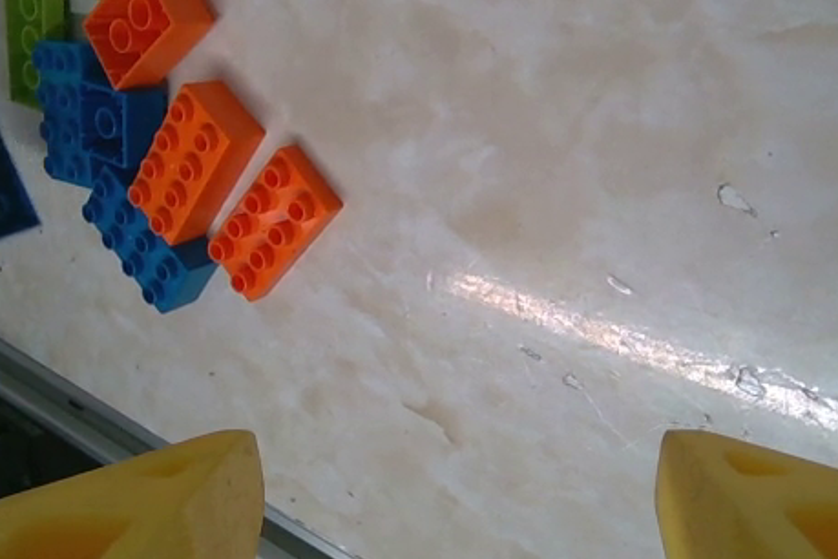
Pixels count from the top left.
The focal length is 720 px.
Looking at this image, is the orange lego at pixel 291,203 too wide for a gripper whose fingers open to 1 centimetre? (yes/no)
yes
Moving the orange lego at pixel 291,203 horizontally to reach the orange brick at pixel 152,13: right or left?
left
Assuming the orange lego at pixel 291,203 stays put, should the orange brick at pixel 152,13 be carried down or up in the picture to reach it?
down
